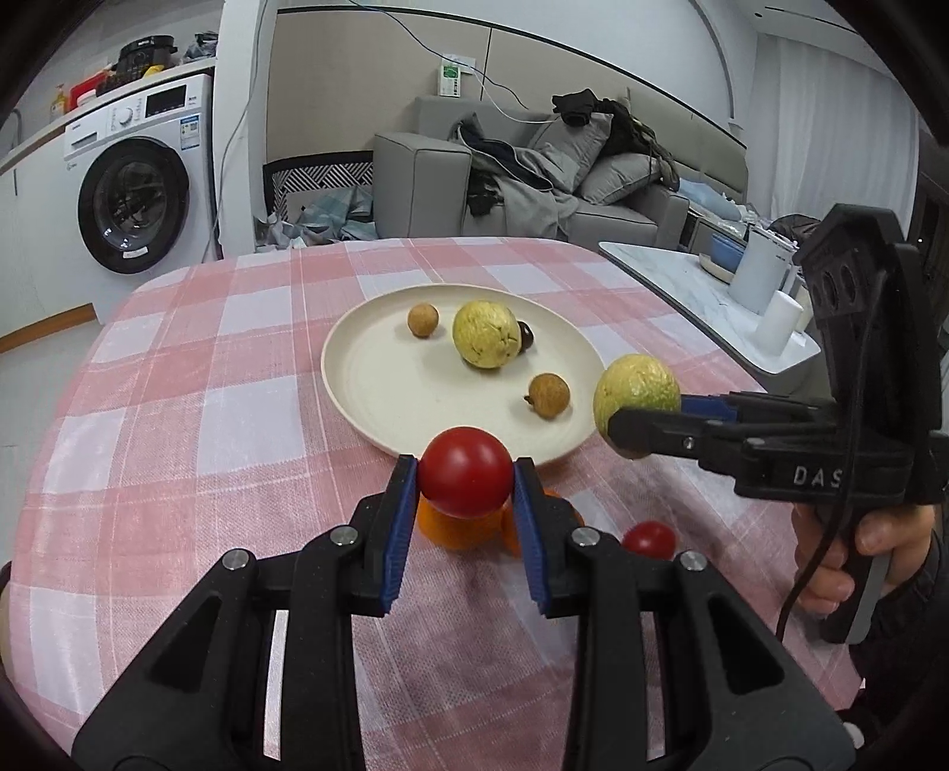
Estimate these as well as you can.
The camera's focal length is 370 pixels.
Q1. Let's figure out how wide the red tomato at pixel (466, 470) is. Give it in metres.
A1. around 0.031 metres

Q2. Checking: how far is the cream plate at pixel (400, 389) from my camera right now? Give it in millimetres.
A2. around 240 millimetres

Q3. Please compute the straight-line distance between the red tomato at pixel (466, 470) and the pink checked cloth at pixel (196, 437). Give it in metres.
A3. around 0.187 metres

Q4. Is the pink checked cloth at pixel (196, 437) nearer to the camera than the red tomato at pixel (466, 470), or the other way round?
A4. the red tomato

